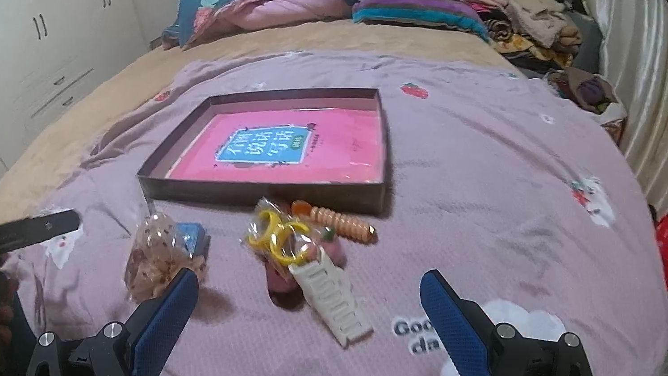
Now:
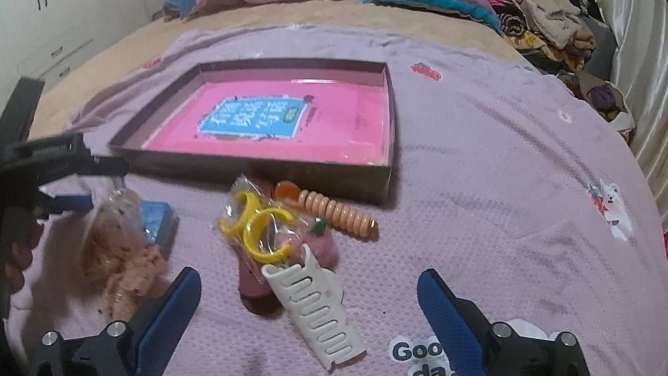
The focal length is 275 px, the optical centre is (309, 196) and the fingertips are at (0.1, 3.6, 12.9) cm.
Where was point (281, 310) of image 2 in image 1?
[303, 304]
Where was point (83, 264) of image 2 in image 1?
[128, 280]
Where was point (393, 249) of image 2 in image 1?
[389, 248]
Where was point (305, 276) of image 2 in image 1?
[322, 270]
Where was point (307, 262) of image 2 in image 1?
[323, 261]
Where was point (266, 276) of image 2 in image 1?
[292, 272]
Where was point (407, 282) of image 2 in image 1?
[402, 274]
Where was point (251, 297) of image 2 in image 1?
[278, 292]
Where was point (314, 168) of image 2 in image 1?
[321, 188]
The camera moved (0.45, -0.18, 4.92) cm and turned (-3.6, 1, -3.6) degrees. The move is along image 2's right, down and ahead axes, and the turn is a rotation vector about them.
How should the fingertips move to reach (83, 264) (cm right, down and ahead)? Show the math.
Same point in image 1: (128, 280)
Lens distortion: too large to triangulate
Estimated depth ≈ 15.9 cm
Right of the camera ≈ -18.1 cm
Down from the camera ≈ 5.5 cm
From the fingertips = (right, down, depth) - fingertips = (-18.1, 5.5, 15.9) - (0.1, 3.6, 12.9) = (-18.2, 1.9, 3.0) cm
Would the fingertips close on that exact spot? no
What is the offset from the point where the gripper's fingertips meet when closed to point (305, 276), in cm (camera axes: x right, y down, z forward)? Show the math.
Same point in image 1: (322, 270)
Lens distortion: small
Corrected for the turn = (322, 270) rotated by (3.6, -1, 3.6) degrees = (313, 252)
Disparity in y = 252 - 276 = -24 px
Pixels from centre = 252 - 196 = 56 px
Depth = (focal length · move down - pixels from centre · move ahead) / disparity = (275 · (-0.18) - 56 · 4.92) / (-24) = (-49.5 - 275.52) / (-24) = -325.02 / (-24) = 13.5 cm
Right of the camera = (x - centre x) · depth / focal length = (305 - 309) · 13.5 / 275 = -0.2 cm
Down from the camera = (y - centre y) · depth / focal length = (276 - 196) · 13.5 / 275 = 3.9 cm
From the fingertips = (right, down, depth) - fingertips = (-0.2, 3.9, 13.5) - (0.1, 3.6, 12.9) = (-0.3, 0.3, 0.6) cm
Would the fingertips close on that exact spot? maybe
